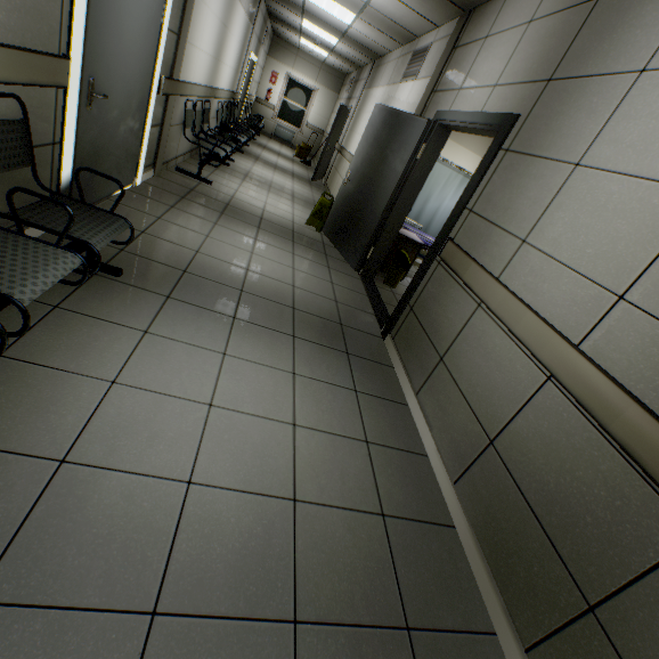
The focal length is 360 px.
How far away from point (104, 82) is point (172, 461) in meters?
3.04

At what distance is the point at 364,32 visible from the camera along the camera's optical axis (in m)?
7.42

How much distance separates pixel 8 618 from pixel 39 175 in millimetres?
2610

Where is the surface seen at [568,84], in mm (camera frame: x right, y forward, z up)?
(1566, 2353, 1598)

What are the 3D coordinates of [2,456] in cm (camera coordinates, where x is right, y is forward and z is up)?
(-126, 144, -49)

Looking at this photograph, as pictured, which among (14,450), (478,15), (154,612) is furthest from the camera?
(478,15)

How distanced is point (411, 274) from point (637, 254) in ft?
16.2

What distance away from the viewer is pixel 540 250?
2.13 metres

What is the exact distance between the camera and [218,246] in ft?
13.0

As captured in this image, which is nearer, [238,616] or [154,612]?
[154,612]

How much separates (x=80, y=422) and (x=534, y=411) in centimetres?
218

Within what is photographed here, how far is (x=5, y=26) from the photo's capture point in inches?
74.4

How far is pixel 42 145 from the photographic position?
8.17ft

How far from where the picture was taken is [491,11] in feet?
12.4

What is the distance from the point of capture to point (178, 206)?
4.44 m

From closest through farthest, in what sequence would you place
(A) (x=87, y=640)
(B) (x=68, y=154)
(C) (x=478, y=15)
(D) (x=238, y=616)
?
(A) (x=87, y=640) < (D) (x=238, y=616) < (B) (x=68, y=154) < (C) (x=478, y=15)

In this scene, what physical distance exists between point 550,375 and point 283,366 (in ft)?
5.51

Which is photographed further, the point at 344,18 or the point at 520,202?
the point at 344,18

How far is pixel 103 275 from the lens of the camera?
2.68 m

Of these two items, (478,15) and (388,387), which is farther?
(478,15)

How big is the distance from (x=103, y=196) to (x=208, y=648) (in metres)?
3.83

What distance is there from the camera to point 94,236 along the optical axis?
2.15 meters

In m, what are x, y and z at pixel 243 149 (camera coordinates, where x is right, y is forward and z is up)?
(-2.31, 10.01, 4.85)
